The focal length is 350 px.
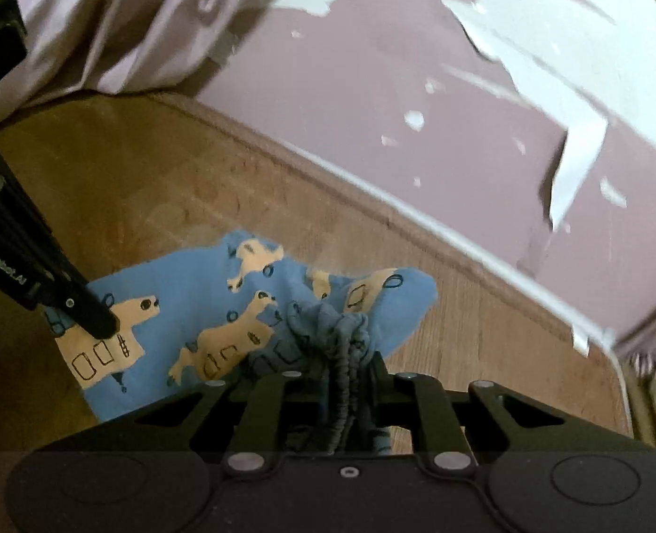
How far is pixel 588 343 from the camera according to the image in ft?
1.59

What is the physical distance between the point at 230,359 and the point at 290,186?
1.014ft

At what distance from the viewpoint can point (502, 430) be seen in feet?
0.20

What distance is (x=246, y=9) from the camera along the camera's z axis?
1.443ft

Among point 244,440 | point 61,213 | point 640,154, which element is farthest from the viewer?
point 640,154

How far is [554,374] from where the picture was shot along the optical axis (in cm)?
39.7

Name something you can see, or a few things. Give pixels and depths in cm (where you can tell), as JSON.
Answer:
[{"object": "pink wall", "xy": [393, 68], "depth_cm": 43.8}, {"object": "gathered elastic waistband", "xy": [341, 356]}, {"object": "hanging pale curtain", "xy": [110, 12]}]

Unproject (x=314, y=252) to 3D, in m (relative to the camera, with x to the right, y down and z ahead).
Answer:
(-0.014, -0.016, 0.379)

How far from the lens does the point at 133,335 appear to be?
169mm

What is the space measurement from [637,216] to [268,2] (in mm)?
687

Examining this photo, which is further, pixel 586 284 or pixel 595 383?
pixel 586 284

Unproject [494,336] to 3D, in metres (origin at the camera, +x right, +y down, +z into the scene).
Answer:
(0.210, 0.089, 0.402)

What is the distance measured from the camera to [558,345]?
444mm

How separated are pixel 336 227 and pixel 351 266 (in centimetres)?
6.2

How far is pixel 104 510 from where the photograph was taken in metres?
0.04

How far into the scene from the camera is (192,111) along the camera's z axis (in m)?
0.49

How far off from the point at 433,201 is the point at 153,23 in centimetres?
51.4

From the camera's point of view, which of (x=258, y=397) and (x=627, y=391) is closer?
(x=258, y=397)
